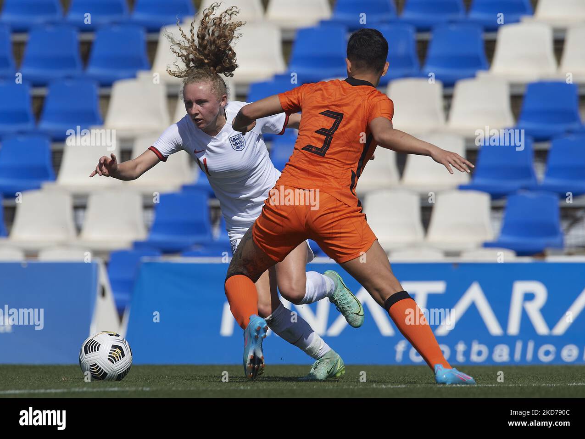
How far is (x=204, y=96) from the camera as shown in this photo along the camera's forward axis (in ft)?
16.3

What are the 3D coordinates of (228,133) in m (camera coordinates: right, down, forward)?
(-0.39, -0.52, 5.16)

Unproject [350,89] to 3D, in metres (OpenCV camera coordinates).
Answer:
(0.30, -0.67, 4.44)

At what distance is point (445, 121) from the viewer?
38.5 feet

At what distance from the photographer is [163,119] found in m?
11.4

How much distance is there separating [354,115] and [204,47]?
4.39 ft

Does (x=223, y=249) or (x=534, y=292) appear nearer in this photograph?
(x=534, y=292)

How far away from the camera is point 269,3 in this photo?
13040 mm

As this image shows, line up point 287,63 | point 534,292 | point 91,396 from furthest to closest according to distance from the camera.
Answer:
point 287,63 > point 534,292 > point 91,396

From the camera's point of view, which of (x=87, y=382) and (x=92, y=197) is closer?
(x=87, y=382)

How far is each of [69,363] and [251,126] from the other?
143 inches

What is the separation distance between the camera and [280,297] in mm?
7617

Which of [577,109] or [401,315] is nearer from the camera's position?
[401,315]

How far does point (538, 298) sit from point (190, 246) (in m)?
4.10

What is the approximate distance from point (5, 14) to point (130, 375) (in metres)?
9.10

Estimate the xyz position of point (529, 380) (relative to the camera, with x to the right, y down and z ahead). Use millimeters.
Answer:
(1470, 997, 5289)

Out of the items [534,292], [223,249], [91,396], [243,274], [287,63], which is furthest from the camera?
[287,63]

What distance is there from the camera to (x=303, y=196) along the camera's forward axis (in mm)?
4355

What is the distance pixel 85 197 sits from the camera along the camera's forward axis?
1087 cm

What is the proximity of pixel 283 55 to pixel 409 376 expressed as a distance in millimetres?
8044

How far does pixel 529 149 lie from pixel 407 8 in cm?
325

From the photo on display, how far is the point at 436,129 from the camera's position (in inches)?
432

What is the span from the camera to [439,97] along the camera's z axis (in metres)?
11.1
